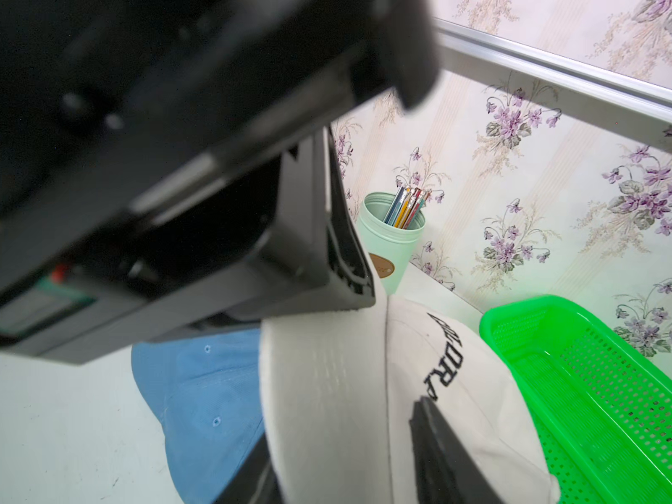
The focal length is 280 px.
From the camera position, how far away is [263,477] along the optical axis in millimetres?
64

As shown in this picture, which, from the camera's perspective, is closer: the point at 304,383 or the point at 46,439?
the point at 304,383

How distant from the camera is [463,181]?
0.529 metres

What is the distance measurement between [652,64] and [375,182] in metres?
0.453

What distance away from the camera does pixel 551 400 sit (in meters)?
0.416

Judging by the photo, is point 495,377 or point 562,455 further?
point 562,455

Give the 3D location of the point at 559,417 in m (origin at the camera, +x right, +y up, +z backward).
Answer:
(0.332, -0.229, -0.398)

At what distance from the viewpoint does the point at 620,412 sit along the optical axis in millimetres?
407

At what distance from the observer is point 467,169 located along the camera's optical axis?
518 mm

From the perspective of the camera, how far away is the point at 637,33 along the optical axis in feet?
1.104

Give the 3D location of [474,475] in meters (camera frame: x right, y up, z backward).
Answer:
(0.031, -0.046, -0.061)

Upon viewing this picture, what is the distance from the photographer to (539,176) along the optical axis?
45.0cm

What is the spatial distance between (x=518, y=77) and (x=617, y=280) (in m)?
0.342

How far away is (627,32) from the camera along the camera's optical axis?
0.342m

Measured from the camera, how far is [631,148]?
37.2 cm

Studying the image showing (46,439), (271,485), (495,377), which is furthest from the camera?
(46,439)

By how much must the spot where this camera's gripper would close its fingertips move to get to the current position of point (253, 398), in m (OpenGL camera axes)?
(-0.071, -0.059, -0.135)

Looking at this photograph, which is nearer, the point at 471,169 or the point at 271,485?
the point at 271,485

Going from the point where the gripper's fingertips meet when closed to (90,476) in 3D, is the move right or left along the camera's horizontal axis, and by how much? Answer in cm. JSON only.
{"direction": "left", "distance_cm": 22.1}

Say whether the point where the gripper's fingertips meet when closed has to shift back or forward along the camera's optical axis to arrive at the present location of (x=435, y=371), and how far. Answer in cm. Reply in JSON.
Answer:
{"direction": "forward", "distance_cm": 4.1}

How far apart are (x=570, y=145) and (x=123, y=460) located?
666 millimetres

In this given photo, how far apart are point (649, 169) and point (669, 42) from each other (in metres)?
0.144

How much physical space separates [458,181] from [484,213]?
74 millimetres

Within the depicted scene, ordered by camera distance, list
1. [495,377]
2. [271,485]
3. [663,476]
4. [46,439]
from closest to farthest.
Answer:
1. [271,485]
2. [495,377]
3. [46,439]
4. [663,476]

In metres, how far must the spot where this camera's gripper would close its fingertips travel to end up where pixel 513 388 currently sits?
0.124

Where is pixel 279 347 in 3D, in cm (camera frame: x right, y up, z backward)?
(-1.3, -2.1, -6.8)

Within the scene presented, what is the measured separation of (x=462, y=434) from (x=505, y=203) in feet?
1.560
